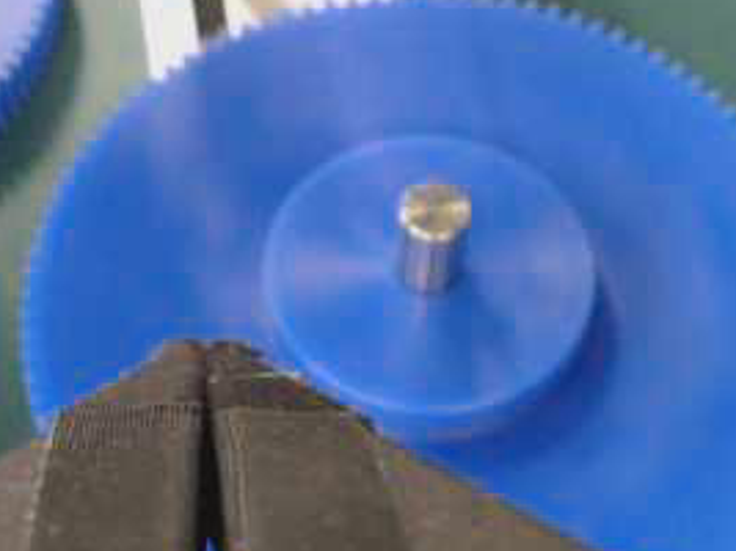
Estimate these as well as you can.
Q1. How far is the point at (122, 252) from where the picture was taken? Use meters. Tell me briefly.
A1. From the lens, the point at (122, 252) is about 0.339m away.

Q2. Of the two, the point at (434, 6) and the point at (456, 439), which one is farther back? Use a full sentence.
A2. Between the point at (434, 6) and the point at (456, 439), the one lying at greater depth is the point at (434, 6).

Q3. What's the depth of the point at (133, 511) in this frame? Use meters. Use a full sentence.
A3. The z-distance from the camera to the point at (133, 511) is 0.111m.

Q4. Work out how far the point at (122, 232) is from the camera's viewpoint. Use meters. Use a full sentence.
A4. The point at (122, 232) has a depth from the camera of 0.341m.

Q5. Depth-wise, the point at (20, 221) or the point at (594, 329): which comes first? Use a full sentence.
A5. Comparing the point at (20, 221) and the point at (594, 329), the smaller distance from the camera belongs to the point at (594, 329).

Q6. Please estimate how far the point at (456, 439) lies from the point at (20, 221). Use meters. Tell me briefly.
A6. The point at (456, 439) and the point at (20, 221) are 0.131m apart.

